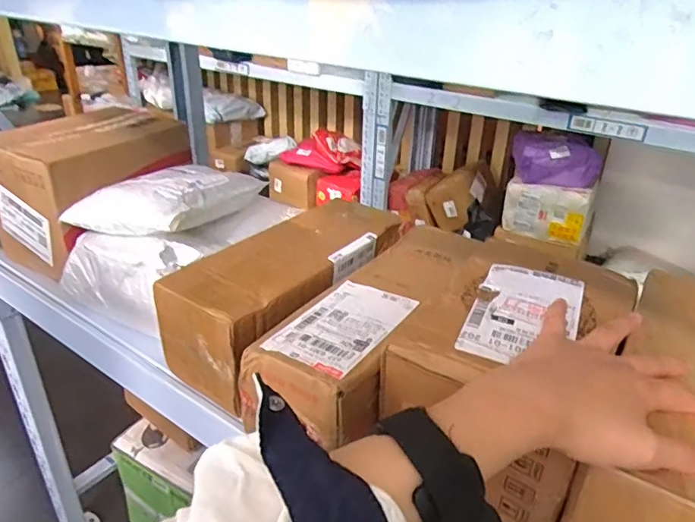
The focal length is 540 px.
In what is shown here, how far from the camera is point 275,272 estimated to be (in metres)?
0.495

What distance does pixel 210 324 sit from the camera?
437mm

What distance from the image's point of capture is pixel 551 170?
1.715 metres

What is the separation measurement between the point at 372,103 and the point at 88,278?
1613 millimetres

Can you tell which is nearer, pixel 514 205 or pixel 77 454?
pixel 77 454

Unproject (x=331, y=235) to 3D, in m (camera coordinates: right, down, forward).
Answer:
(-0.017, -0.027, 0.570)

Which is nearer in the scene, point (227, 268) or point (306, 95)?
point (227, 268)

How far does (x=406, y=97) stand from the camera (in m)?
1.963

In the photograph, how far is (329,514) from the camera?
21.7 centimetres

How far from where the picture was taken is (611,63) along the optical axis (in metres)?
0.192

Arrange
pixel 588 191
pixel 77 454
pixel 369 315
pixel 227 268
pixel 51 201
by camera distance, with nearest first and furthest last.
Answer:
pixel 369 315
pixel 227 268
pixel 51 201
pixel 77 454
pixel 588 191

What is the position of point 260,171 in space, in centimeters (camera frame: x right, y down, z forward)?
(-41.9, -43.0, 259.1)

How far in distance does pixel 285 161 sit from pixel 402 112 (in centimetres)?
67.0

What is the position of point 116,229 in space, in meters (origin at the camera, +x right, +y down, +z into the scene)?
(-0.243, -0.033, 0.564)

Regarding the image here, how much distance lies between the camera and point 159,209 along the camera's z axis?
1.741 ft

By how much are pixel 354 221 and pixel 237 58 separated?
202.5 cm

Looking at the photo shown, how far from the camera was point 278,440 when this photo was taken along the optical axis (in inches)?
9.14

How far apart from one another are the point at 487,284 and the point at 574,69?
0.852 ft

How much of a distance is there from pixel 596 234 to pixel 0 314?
196.6 centimetres

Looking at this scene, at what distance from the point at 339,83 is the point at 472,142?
61.0 cm

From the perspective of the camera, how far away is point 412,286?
50.0 centimetres

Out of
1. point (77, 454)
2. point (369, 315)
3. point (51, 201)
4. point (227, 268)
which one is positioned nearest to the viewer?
point (369, 315)

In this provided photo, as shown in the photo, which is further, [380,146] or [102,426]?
[380,146]
